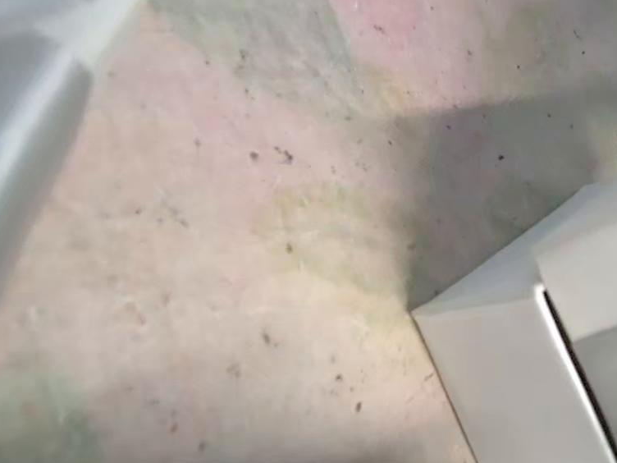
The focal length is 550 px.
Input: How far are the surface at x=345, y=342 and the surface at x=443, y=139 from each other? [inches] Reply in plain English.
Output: My estimate is 1.9 in.
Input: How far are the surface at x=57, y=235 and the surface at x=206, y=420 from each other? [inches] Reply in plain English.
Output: My estimate is 1.2 in.
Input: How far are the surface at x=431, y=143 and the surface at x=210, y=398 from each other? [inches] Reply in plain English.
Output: My estimate is 2.5 in.
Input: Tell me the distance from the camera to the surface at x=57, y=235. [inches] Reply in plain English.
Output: About 3.3 in.
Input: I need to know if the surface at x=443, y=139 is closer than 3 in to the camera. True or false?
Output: false
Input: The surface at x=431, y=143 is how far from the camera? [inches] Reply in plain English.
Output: 4.6 in from the camera.
